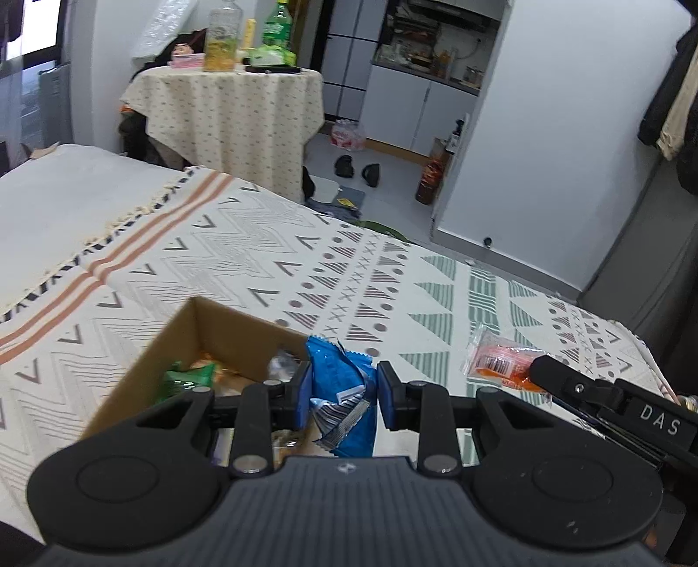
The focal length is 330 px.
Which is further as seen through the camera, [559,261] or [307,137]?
[559,261]

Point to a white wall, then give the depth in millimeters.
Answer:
(545, 152), 1137 millimeters

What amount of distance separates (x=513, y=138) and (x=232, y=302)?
4.369 ft

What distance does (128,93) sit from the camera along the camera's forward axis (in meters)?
0.652

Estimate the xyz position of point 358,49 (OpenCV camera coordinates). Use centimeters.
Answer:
(12.2, -226.5, 243.4)

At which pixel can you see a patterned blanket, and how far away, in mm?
[305,271], 515 mm

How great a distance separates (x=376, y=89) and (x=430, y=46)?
2.433 feet

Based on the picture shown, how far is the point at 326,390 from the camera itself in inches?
5.28

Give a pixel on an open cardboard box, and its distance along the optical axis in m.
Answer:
(130, 374), 0.206 m

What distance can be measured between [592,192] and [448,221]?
2.490 ft

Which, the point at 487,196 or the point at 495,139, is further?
the point at 487,196

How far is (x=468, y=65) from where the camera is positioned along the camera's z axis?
7.225 feet

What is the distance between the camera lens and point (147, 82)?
601 mm

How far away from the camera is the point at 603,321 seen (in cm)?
54.6

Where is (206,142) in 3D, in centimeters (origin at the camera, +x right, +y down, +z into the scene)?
(-34.2, -36.5, 68.8)

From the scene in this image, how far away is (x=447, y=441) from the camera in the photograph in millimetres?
67

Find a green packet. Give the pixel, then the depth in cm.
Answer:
[189, 377], 24.6 cm

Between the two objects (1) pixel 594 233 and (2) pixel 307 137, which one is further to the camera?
(1) pixel 594 233

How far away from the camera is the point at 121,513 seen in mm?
37

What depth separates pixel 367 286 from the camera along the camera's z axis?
504 millimetres

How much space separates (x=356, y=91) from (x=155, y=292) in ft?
9.917

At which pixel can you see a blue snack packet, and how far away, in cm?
(338, 371), 13.8 cm

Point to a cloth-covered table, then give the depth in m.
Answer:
(227, 109), 0.658 m
